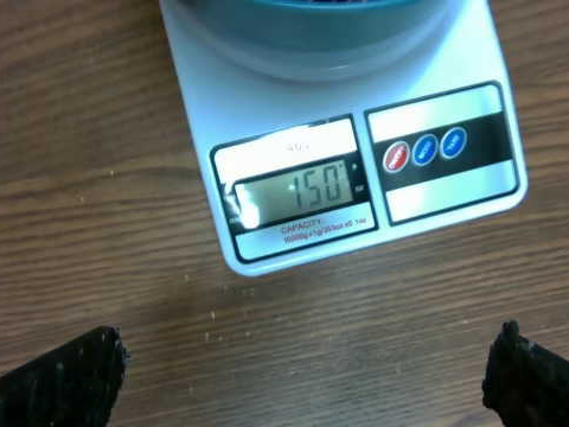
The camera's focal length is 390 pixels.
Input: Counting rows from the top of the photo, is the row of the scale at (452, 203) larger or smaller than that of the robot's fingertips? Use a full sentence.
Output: The row number is smaller for the scale at (452, 203).
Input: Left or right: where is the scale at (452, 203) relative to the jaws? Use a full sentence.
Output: Compared with the jaws, the scale at (452, 203) is off to the right.
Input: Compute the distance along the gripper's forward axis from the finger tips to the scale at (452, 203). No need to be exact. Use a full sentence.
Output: The gripper's remaining advance to be level with the scale at (452, 203) is 4in.
